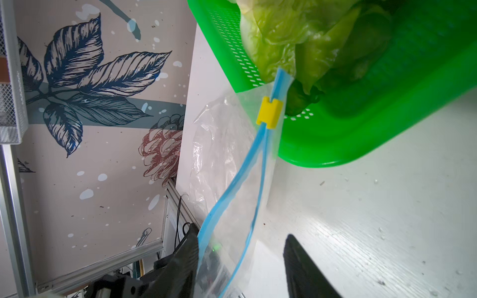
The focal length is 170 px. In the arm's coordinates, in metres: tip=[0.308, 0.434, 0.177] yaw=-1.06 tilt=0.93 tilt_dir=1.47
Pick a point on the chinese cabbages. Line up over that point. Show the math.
Chinese cabbages: pixel (297, 38)
Spot straight below the gripper: (339, 193)
Offset right in the image ≈ 0.004 m
Offset up in the image ≈ 0.131 m
Image right, in the arm's axes = (cos(yaw), sin(yaw)) = (cos(-1.06), sin(-1.06)) = (0.489, -0.872)
Image up, in the arm's axes = (-sin(yaw), cos(yaw)) = (0.872, 0.489)
Move = offset right × image right + offset up × image up = 0.004 × (0.489, -0.872) + 0.131 × (0.872, 0.489) = (0.116, 0.061) m
New position = tip + move = (0.308, 0.434) + (0.116, 0.061) = (0.424, 0.495) m
Distance to move = √(0.116² + 0.061²) = 0.131 m
Lined up to begin with (within 0.02 m)? 0.131 ≥ 0.02, so no
